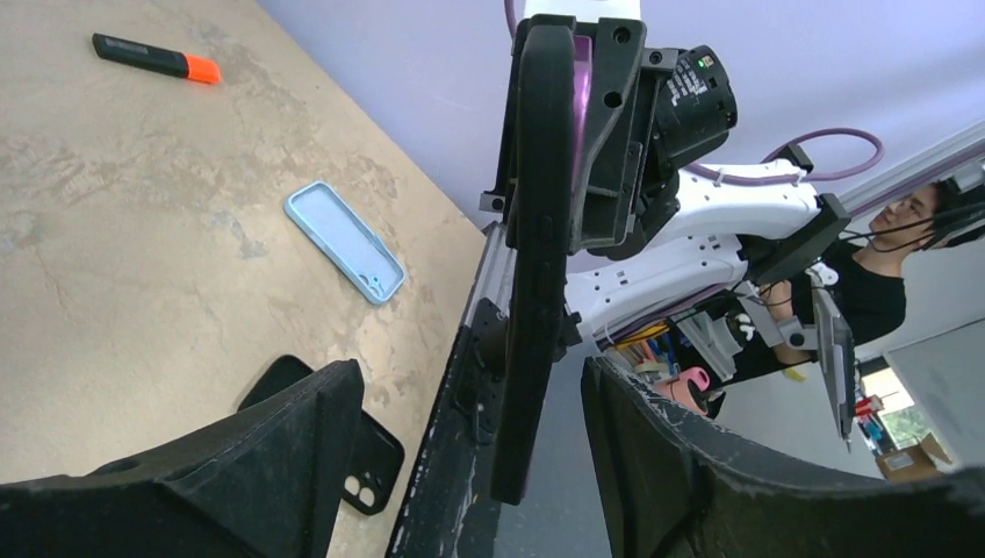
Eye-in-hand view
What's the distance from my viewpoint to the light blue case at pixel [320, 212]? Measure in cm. 55.9
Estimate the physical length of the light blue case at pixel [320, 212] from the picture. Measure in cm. 15.3
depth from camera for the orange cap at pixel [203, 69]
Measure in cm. 51.4
